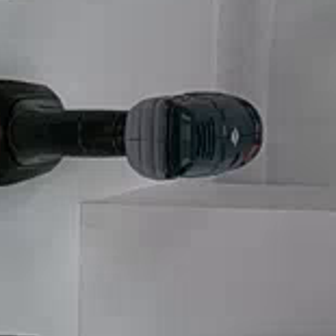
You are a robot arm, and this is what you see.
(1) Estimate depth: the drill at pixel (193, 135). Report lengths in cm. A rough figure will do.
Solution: The camera is 23 centimeters from the drill at pixel (193, 135).
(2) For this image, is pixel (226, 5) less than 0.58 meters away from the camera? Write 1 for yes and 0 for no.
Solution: 0
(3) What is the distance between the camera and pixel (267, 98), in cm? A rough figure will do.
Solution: Depth: 95 centimeters.
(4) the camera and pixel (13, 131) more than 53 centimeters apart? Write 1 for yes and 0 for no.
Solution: 0
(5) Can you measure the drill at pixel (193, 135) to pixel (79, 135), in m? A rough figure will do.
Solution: Around 0.08 meters.
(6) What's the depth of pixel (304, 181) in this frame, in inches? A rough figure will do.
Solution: Looks like 37 inches.
